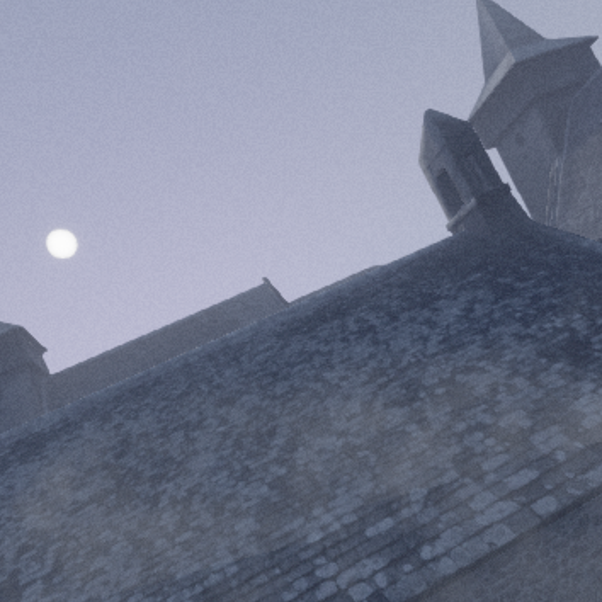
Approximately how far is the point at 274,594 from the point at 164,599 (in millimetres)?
1950

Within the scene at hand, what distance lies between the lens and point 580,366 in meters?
11.6

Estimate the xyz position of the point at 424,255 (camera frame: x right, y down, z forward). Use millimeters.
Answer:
(3727, -1254, 17064)

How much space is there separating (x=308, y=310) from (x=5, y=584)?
9949 millimetres

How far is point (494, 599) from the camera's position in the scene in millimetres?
8341

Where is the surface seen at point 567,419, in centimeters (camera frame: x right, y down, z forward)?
(513, 234, 1047)

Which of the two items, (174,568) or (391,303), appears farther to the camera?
(391,303)

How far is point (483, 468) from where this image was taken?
32.2 ft

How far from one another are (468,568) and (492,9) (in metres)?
26.8

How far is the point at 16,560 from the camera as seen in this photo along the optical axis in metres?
10.0

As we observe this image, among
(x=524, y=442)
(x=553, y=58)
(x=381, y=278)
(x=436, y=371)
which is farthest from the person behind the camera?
(x=553, y=58)

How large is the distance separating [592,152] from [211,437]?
19.0 m

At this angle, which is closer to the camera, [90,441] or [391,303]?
[90,441]

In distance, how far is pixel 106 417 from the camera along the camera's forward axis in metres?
13.5

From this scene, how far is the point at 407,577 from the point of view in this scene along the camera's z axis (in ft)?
27.0

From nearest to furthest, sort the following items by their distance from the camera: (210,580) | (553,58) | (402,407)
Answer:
1. (210,580)
2. (402,407)
3. (553,58)

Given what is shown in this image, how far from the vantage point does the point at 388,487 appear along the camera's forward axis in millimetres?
9830

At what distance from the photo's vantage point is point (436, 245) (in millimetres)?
17441

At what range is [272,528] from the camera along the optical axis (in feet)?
31.2

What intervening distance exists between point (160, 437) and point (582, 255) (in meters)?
12.1

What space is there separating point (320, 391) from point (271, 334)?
3.22 meters

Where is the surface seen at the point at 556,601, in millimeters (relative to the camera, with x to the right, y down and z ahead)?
(4223, 4975, 8526)

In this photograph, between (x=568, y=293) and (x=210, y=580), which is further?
(x=568, y=293)
